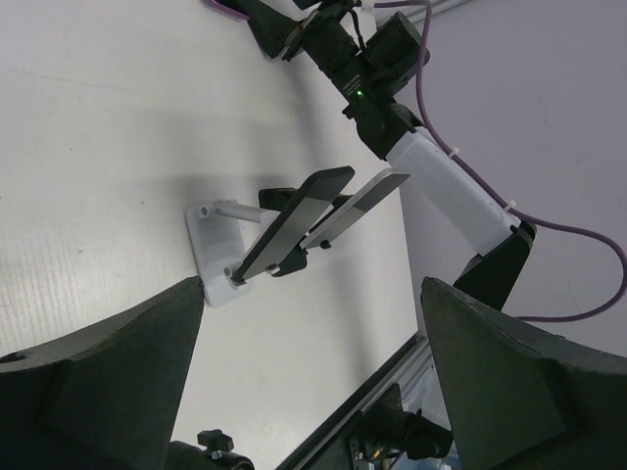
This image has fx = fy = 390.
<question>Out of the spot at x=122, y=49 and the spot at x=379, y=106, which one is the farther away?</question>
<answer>the spot at x=379, y=106</answer>
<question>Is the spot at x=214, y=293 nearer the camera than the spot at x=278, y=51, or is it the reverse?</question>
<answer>the spot at x=214, y=293</answer>
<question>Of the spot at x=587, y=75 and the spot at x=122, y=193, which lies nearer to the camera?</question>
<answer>the spot at x=122, y=193</answer>
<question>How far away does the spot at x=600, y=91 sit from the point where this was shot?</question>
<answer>67.3 cm</answer>
